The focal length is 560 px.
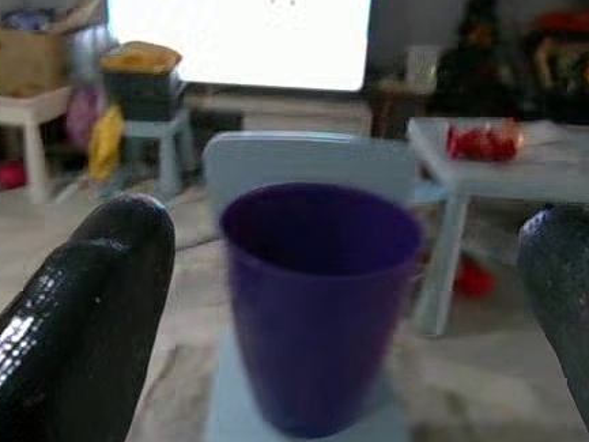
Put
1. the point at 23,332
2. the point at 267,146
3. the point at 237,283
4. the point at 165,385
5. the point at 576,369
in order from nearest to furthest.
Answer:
the point at 23,332, the point at 576,369, the point at 237,283, the point at 267,146, the point at 165,385

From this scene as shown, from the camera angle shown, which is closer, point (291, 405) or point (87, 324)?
point (87, 324)

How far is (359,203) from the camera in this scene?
34.24 inches

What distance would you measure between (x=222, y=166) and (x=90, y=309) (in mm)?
894

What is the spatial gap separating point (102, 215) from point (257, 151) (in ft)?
2.818

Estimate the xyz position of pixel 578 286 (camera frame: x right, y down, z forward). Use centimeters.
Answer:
(4.3, 1.0, 8.3)

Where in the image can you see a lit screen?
(240,4)

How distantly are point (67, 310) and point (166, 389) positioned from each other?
1315 mm

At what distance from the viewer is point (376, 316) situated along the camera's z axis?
0.786 meters

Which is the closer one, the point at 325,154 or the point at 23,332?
the point at 23,332

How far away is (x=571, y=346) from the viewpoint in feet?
0.277

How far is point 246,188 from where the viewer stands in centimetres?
96.2

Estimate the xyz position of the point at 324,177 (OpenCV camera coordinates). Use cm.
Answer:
(5.1, -7.6, 95.7)

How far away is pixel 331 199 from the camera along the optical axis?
881mm

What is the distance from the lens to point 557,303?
88 mm

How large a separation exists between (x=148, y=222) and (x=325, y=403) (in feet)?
2.545

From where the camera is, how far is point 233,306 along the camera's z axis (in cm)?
79.5

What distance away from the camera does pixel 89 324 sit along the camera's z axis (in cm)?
6.9
